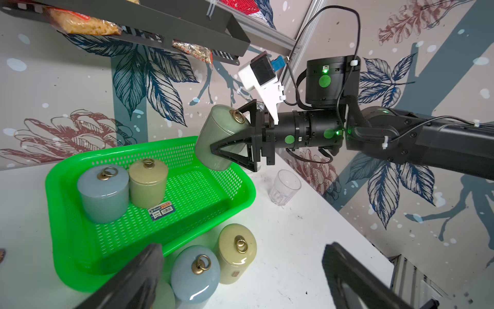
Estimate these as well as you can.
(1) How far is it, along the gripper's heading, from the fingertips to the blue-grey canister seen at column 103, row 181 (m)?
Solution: 0.207m
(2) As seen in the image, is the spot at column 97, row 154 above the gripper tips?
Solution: Yes
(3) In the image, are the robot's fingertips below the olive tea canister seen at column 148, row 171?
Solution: Yes
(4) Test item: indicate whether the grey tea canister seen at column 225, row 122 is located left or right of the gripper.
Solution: Left
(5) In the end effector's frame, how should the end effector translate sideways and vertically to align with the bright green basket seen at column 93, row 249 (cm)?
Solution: 27.9cm to the left, then 20.9cm down
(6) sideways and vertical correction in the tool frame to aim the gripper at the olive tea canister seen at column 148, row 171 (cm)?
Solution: 21.1cm to the left, then 12.2cm down
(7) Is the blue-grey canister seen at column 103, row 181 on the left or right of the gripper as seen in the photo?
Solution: Left
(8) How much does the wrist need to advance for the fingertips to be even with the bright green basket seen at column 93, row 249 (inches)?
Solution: 5.8in
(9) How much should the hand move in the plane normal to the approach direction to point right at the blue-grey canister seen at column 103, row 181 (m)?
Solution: 0.266m to the left, then 0.110m down
